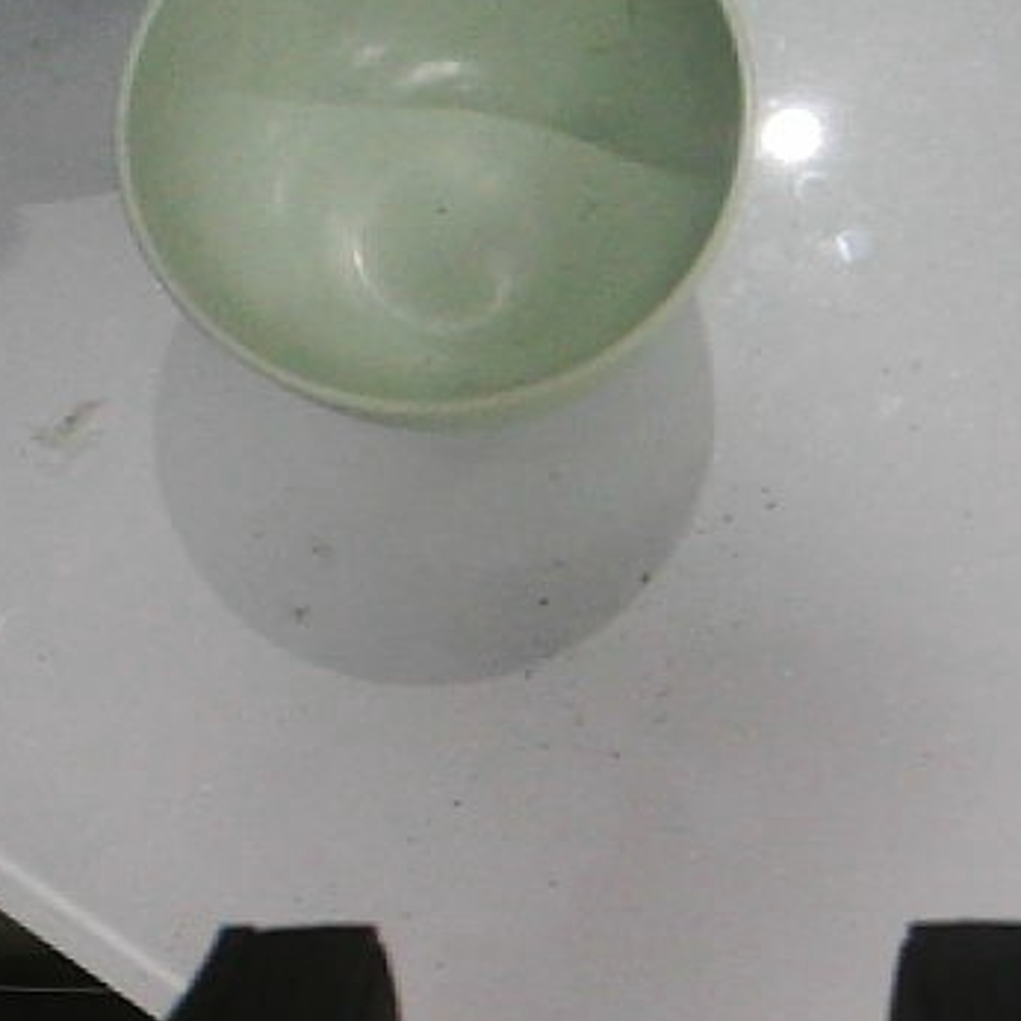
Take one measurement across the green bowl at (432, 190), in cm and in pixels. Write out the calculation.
True span ≈ 12.4 cm
Edge pixels: (125, 196), (730, 196)
Span in the image = 730 - 125 = 605 px
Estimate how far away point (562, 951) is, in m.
0.33
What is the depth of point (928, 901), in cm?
32.9
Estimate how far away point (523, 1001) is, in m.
0.33
